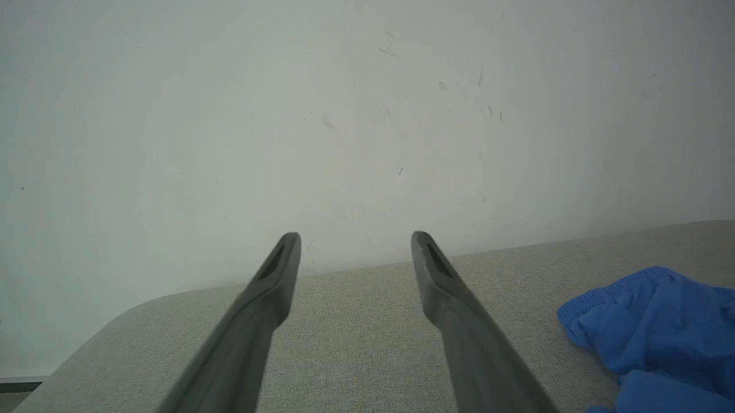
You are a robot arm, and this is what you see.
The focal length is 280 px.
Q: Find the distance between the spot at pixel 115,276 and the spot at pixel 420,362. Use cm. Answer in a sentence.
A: The distance separating the spot at pixel 115,276 and the spot at pixel 420,362 is roughly 64.4 centimeters.
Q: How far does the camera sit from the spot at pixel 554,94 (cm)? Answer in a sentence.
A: The z-distance from the camera to the spot at pixel 554,94 is 46.6 centimeters.
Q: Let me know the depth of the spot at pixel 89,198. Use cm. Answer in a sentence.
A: In this image, the depth of the spot at pixel 89,198 is roughly 49.7 centimeters.
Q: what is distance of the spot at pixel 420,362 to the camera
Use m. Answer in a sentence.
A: From the lens, the spot at pixel 420,362 is about 0.253 meters away.
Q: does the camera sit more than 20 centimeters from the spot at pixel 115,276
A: yes
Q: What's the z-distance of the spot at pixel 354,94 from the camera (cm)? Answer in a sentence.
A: The z-distance from the camera to the spot at pixel 354,94 is 45.7 centimeters.
